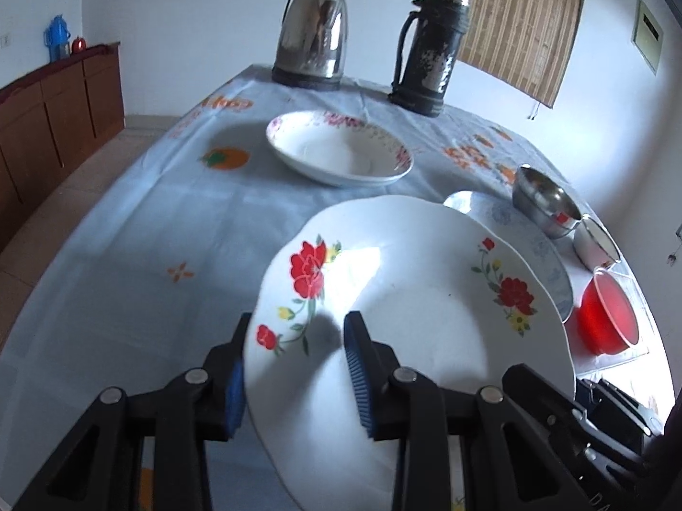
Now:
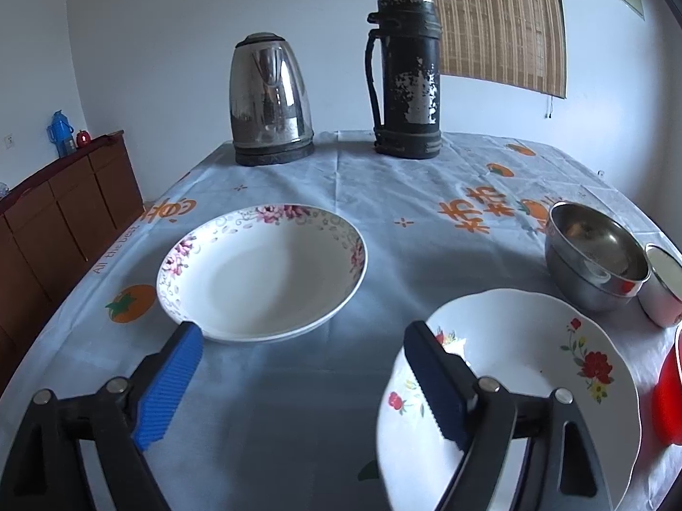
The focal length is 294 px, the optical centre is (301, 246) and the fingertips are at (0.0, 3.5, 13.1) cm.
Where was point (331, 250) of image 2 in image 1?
[380, 151]
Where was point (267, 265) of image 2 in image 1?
[337, 150]
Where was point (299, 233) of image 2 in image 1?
[354, 137]
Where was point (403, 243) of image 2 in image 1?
[420, 161]
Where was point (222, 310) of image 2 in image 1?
[319, 165]
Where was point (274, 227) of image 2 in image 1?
[335, 129]
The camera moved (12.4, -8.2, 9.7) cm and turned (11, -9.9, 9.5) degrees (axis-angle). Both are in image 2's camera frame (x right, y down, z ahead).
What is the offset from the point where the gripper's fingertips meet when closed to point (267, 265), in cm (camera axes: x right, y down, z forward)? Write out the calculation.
In image 1: (337, 150)
Lens distortion: small
With the camera's turn undone = (337, 150) rotated by (-11, 9.9, -9.5) degrees = (375, 199)
Parallax in x = 375 − 267 = 108 px
Pixels from centre = 375 − 301 = 74 px
Depth = (focal length × move right − pixels from centre × move ahead) ÷ parallax = (294 × 12.4 − 74 × 9.7) ÷ 108 = (3645.6 − 717.8) ÷ 108 = 2927.8 ÷ 108 = 27.1 cm
Right of the camera = (x − centre x) × depth ÷ focal length = (267 − 301) × 27.1 ÷ 294 = -3.1 cm
Down from the camera = (y − centre y) × depth ÷ focal length = (265 − 246) × 27.1 ÷ 294 = 1.8 cm
From the fingertips = (right, down, depth) − fingertips = (-3.1, 1.8, 27.1) − (0.0, 3.5, 13.1) = (-3.1, -1.7, 14.0) cm
Is that point where the fingertips would close? no
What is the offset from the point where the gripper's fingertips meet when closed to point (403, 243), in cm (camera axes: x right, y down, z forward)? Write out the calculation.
In image 1: (420, 161)
Lens distortion: too large to triangulate
Depth by eye ≈ 28.2 cm
Right of the camera ≈ 10.3 cm
Down from the camera ≈ -0.3 cm
From the fingertips = (right, down, depth) − fingertips = (10.3, -0.3, 28.2) − (0.0, 3.5, 13.1) = (10.3, -3.8, 15.1) cm
Is that point where the fingertips would close? no
